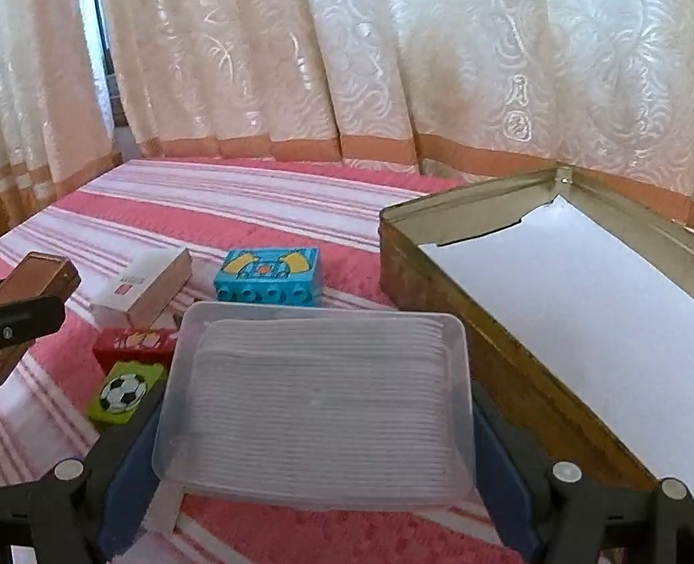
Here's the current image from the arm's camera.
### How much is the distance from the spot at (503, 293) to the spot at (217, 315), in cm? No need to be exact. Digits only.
20

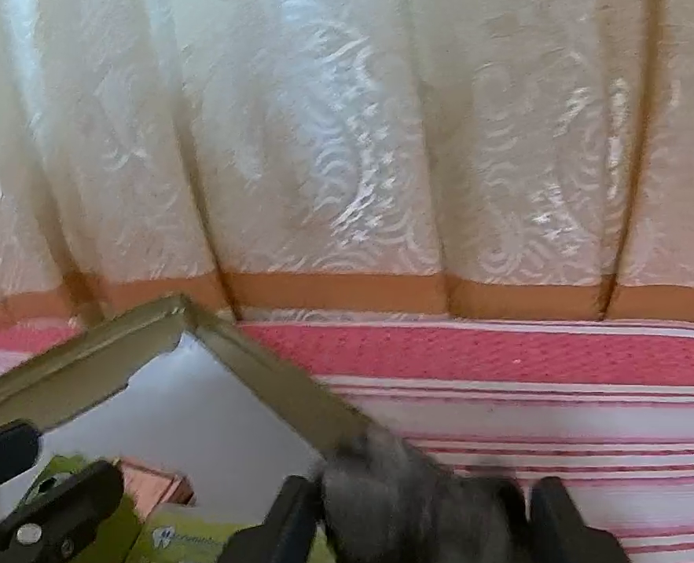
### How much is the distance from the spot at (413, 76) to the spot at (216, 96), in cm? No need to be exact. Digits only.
13

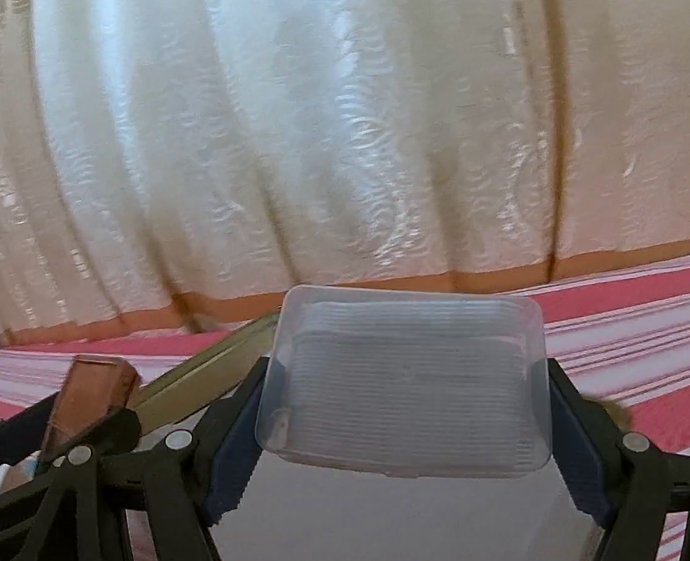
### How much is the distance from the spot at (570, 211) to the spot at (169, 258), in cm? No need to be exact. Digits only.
44

